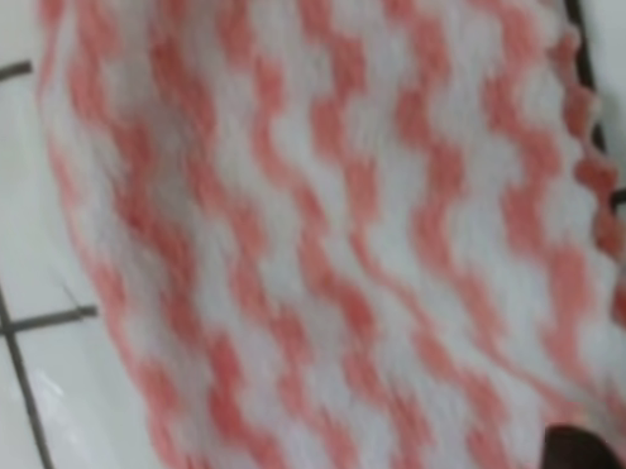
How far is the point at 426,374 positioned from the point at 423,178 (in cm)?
3.6

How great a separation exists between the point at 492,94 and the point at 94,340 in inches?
3.54

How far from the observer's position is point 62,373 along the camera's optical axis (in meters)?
0.157

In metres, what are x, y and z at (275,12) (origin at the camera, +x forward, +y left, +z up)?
(0.137, 0.007, 0.039)

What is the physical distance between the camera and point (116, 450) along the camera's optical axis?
157 millimetres

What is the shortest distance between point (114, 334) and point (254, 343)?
0.026 meters

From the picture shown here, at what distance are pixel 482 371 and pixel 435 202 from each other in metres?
0.032

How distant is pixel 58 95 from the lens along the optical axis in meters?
0.134

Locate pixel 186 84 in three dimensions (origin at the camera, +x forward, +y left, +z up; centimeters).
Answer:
(14.2, 2.3, 2.7)

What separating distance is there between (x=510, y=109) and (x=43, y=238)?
0.092m

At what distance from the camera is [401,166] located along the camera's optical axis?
5.41 inches

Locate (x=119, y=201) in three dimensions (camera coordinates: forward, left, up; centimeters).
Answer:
(14.2, 3.6, 0.6)

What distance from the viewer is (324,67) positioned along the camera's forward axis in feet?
0.453

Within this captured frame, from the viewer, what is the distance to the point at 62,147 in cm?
13.5

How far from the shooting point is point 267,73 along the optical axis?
140 mm

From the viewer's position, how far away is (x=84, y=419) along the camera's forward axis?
6.21 inches

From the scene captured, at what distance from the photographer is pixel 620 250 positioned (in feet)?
0.436

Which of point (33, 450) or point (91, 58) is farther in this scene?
point (33, 450)

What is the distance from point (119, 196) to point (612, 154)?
8.6 centimetres

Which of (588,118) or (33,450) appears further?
(33,450)
